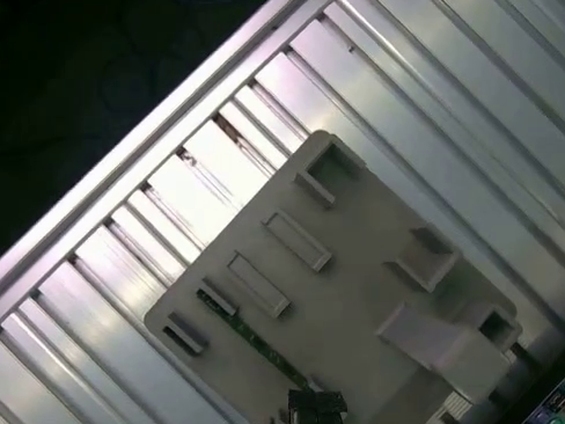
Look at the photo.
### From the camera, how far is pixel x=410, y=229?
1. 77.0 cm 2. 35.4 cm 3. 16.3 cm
2

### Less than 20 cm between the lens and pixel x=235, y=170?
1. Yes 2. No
2

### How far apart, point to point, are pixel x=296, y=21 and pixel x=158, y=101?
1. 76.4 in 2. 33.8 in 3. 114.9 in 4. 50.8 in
2

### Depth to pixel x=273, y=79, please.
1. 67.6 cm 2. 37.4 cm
2

